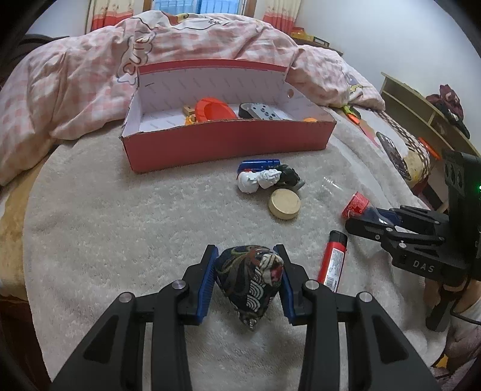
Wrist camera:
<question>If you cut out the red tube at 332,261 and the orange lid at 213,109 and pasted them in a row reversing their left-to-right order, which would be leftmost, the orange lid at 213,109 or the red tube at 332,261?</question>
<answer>The red tube.</answer>
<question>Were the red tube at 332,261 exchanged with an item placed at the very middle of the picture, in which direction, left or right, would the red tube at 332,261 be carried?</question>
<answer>Left.</answer>
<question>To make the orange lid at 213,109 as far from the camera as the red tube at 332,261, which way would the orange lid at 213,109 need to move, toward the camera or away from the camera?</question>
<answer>Toward the camera.</answer>
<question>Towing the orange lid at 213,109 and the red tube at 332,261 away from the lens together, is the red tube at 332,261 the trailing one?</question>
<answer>Yes.</answer>
